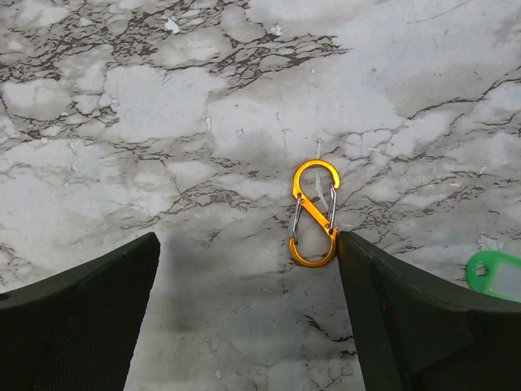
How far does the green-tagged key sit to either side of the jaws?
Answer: Right 11.3 centimeters
